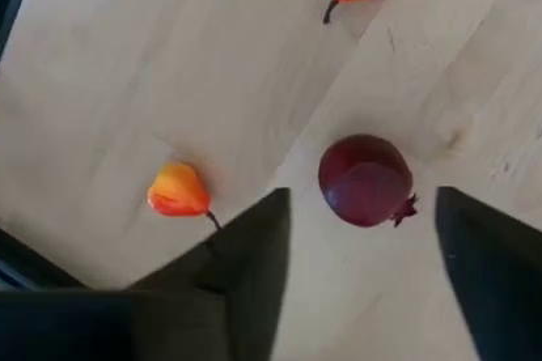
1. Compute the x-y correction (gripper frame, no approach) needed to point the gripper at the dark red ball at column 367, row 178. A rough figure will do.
right by 1 cm and down by 4 cm
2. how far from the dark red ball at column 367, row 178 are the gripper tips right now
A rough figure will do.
approx. 10 cm
